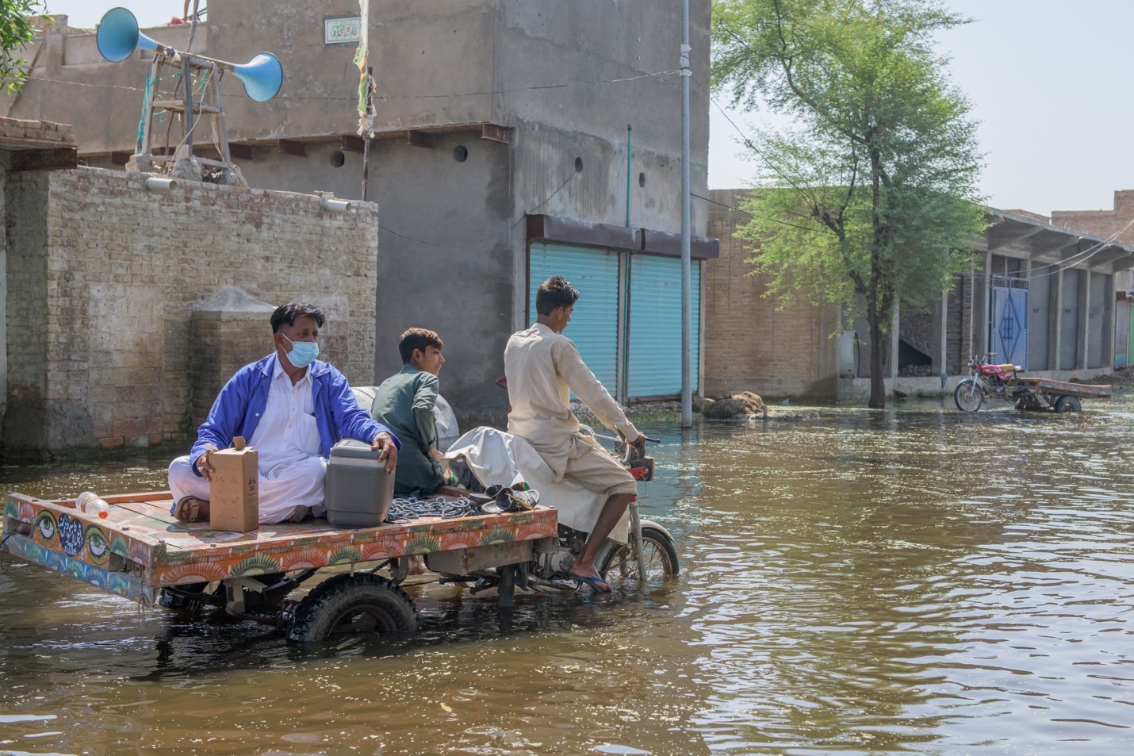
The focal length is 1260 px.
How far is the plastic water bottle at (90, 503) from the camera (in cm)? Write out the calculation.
Opposite edges: (75, 500), (109, 511)
Real size ≈ 17.5 cm
Apparent size = √((109 − 75)² + (511 − 500)²) = 36 px
Distance = focal length × real size ÷ apparent size = 1260 × 17.5 ÷ 36 = 612.5 cm
